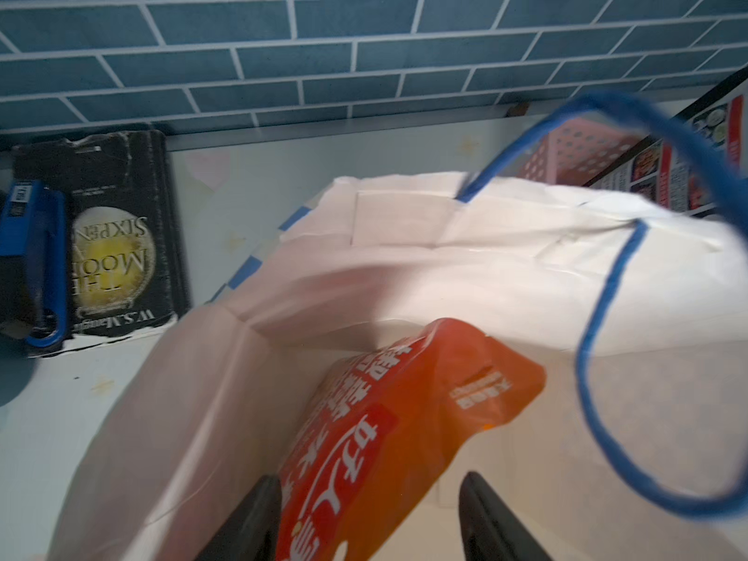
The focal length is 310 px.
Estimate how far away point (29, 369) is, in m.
0.307
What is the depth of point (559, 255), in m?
0.136
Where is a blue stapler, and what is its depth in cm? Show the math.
Position in the image: (25, 271)
Endpoints: (24, 181), (24, 340)
Size in pixels = 340 - 181 = 159 px
True size ≈ 14.4 cm
Distance from the camera = focal length · true size / size in pixels = 310 · 14.4 / 159 = 28.1 cm
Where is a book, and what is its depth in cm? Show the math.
Position in the image: (128, 289)
Endpoints: (85, 137), (120, 340)
Size in pixels = √((120 - 85)² + (340 - 137)²) = 206 px
True size ≈ 22.0 cm
Distance from the camera = focal length · true size / size in pixels = 310 · 22.0 / 206 = 33.1 cm
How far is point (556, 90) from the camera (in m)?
0.439
